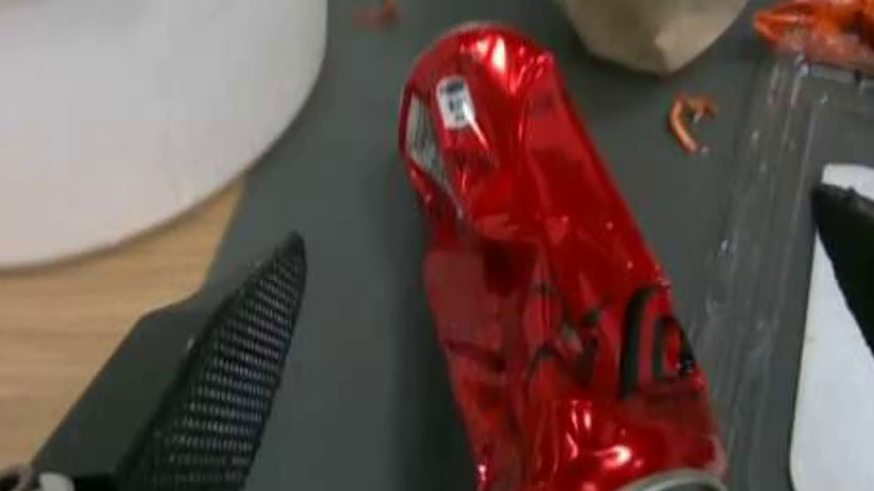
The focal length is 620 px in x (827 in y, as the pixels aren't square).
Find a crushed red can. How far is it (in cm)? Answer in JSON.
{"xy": [550, 308], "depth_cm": 14.8}
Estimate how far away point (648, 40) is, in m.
0.26
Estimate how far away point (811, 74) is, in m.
0.28
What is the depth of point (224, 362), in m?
0.09
